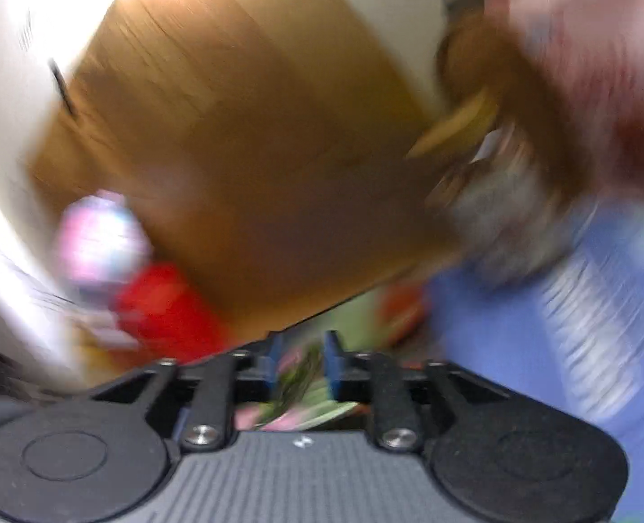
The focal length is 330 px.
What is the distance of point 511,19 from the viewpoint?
0.682 ft

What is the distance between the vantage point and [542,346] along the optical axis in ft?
0.639

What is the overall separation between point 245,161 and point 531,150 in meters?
0.322

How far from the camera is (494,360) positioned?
0.223 meters

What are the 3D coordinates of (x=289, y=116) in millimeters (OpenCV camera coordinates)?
(-33, -153, 332)

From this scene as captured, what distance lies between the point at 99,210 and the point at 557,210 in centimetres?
55.1

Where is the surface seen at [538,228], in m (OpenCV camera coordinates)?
(0.180, -0.027, 0.235)

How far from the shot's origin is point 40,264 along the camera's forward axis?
63.2 centimetres

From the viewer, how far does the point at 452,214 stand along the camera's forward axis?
0.268 metres

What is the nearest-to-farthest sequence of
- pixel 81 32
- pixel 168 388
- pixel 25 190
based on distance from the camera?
1. pixel 168 388
2. pixel 81 32
3. pixel 25 190

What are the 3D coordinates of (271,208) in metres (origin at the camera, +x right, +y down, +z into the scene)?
(-0.062, -0.066, 0.405)

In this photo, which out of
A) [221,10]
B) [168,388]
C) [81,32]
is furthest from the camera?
[81,32]

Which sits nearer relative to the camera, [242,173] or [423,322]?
[423,322]

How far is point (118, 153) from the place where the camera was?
0.408 m

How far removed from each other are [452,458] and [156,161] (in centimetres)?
46.2

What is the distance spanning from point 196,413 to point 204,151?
376 mm

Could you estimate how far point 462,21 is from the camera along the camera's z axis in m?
0.245

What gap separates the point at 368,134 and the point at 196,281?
0.346 metres

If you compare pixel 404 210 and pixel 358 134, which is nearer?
pixel 358 134

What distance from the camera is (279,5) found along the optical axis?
262 millimetres

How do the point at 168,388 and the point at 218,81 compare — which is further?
the point at 218,81

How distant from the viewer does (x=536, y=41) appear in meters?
0.199

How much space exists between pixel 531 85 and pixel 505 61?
34mm
